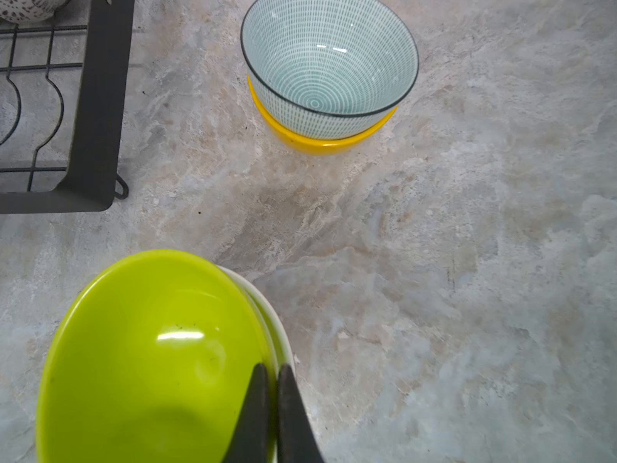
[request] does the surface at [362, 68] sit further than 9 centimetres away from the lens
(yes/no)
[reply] yes
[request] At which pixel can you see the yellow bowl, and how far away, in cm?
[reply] [321, 142], 18 centimetres
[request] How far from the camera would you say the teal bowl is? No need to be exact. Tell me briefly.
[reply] Somewhere near 22 centimetres.
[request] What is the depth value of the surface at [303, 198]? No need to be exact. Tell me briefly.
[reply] Roughly 23 centimetres from the viewpoint.
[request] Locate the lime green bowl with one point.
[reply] [155, 352]
